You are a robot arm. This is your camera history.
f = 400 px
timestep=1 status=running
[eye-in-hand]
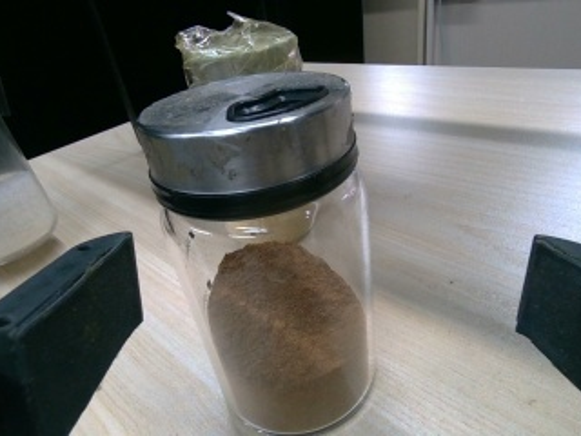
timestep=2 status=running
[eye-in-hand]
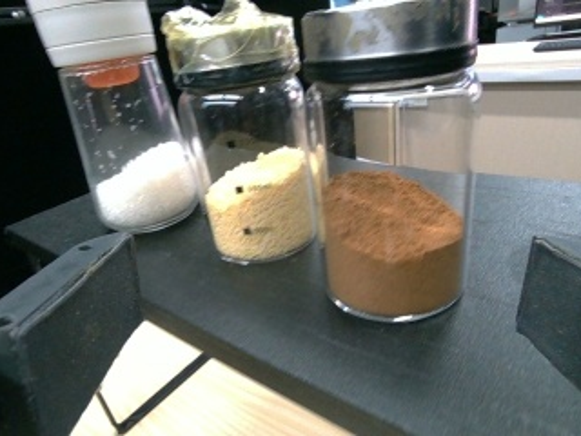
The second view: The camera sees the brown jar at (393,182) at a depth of 13 cm.
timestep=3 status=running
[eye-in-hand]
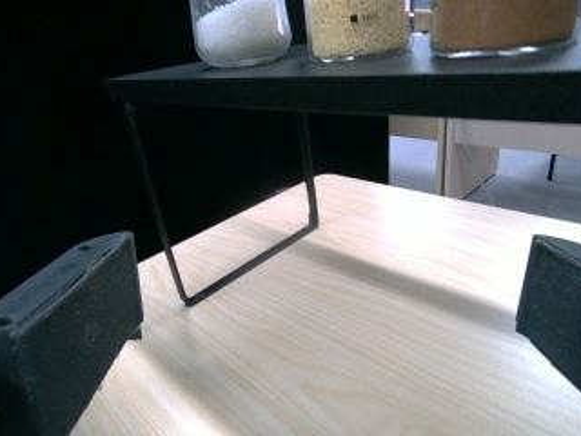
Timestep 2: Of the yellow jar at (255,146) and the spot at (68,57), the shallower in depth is the yellow jar at (255,146).
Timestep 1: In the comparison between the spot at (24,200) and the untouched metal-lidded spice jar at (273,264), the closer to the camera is the untouched metal-lidded spice jar at (273,264).
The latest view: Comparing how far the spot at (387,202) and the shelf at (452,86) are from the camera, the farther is the spot at (387,202).
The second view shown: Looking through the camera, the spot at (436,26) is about 11 cm away.
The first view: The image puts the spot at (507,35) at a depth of 144 cm.
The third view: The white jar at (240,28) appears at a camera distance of 25 cm.
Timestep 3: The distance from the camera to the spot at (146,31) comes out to 106 cm.
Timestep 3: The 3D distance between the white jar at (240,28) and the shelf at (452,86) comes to 16 cm.
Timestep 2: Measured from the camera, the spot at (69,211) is 30 cm away.
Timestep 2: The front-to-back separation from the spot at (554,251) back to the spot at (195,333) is 9 cm.
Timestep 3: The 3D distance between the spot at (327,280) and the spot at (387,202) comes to 20 cm.
